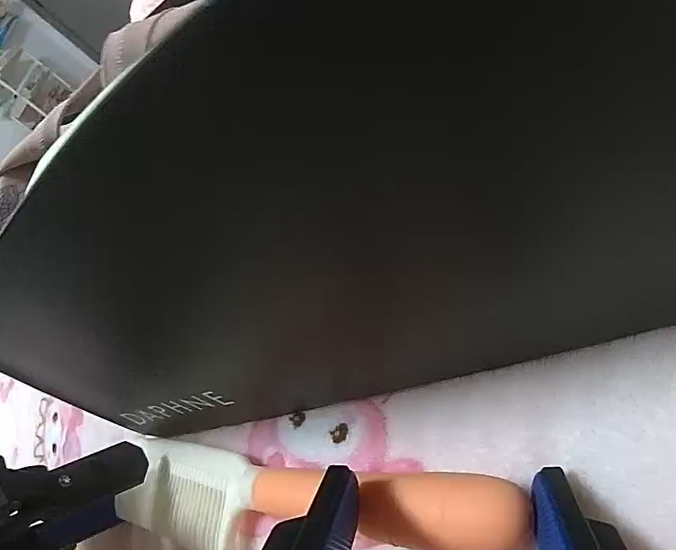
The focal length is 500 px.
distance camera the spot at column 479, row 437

~12.5cm

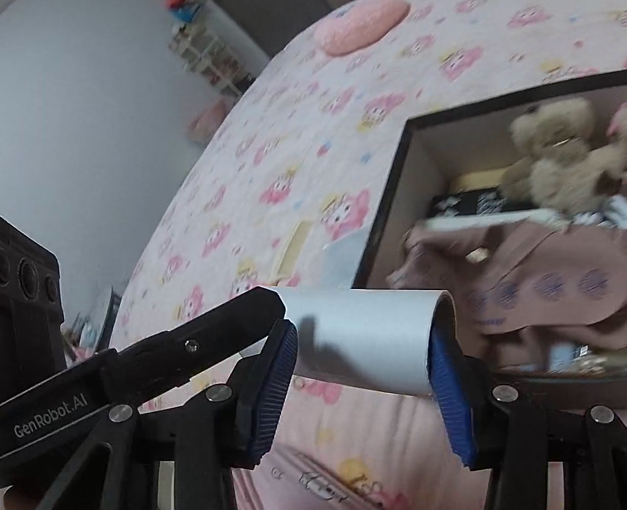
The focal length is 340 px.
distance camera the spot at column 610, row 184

~16.7cm

